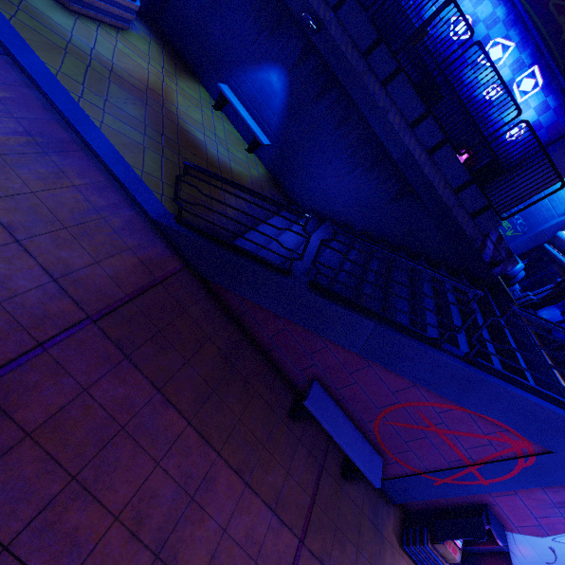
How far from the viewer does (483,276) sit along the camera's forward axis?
1032 cm

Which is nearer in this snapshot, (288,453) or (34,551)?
(34,551)

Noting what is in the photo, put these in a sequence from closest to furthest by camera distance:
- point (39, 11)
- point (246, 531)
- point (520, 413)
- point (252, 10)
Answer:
1. point (246, 531)
2. point (520, 413)
3. point (39, 11)
4. point (252, 10)

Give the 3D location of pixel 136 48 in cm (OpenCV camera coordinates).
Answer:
(-427, -684, 910)

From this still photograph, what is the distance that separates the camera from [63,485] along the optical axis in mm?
3410

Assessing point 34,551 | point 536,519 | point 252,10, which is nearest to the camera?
point 34,551

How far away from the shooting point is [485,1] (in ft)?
39.8

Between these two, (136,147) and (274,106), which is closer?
(136,147)

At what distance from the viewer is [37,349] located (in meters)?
3.87

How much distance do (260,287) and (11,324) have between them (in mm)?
3649

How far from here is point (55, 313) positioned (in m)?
4.22

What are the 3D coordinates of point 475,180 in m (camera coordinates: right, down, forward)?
(6.08, -3.20, 9.45)

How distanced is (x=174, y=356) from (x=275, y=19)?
1050 cm

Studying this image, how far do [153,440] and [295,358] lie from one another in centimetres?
310

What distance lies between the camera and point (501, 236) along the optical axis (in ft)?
34.2

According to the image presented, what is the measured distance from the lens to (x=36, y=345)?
3.89 meters

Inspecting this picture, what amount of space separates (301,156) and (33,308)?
366 inches

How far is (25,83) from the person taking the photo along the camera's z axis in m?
5.78

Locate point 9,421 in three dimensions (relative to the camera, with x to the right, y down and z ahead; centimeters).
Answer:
(-299, 152, 337)

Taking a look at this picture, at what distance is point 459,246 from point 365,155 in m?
4.44

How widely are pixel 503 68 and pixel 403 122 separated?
25.1 ft

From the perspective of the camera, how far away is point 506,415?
206 inches

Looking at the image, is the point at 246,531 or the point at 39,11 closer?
the point at 246,531
